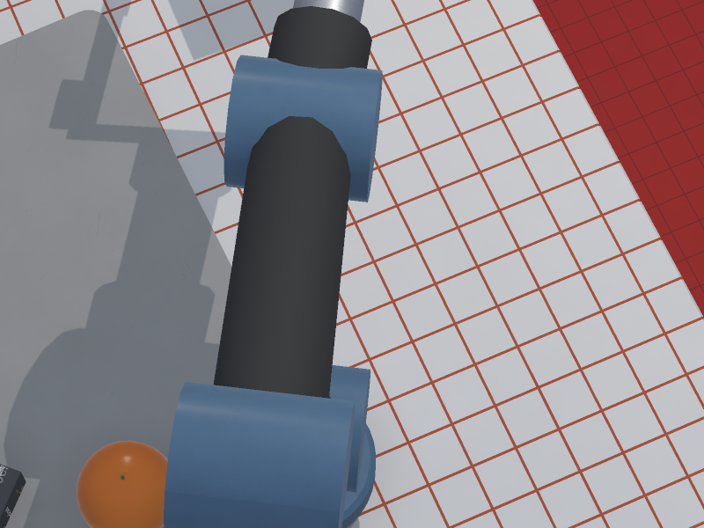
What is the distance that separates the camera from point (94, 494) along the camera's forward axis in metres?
1.39

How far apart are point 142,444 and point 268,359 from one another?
346 millimetres

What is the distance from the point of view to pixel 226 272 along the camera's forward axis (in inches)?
59.45

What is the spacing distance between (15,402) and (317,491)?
497mm

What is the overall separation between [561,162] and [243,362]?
52.3 centimetres

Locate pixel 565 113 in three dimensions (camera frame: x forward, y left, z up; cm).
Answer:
(156.2, -16.3, 11.5)

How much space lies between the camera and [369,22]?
1.59m

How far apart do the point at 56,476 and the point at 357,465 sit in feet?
0.84

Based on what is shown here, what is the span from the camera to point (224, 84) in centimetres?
157.0

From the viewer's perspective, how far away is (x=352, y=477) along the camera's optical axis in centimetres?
131.7

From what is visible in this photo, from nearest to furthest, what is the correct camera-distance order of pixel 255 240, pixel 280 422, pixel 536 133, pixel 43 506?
pixel 280 422 → pixel 255 240 → pixel 43 506 → pixel 536 133

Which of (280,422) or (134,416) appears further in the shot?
(134,416)

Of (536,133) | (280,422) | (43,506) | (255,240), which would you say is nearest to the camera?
(280,422)

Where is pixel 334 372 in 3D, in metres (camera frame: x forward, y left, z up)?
(1.331, 0.011, -0.071)

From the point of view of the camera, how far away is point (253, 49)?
5.187 feet

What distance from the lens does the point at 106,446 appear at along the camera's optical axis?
140.9 cm

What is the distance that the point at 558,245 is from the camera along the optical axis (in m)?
1.52

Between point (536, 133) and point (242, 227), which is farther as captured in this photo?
point (536, 133)

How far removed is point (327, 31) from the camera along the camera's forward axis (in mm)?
1271

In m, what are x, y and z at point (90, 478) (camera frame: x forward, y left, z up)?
(1.391, 0.178, -0.146)

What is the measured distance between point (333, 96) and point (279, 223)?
114mm

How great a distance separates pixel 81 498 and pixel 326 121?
1.113ft

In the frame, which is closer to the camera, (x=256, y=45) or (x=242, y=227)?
(x=242, y=227)
